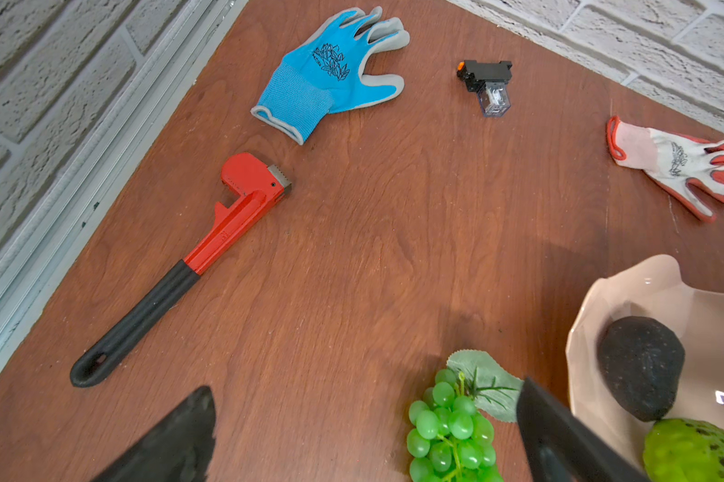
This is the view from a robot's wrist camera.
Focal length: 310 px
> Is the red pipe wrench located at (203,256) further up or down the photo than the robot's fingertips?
up
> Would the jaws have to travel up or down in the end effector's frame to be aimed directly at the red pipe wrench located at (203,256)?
down
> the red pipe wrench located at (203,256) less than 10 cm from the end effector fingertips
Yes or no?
no
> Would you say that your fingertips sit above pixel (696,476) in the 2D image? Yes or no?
yes
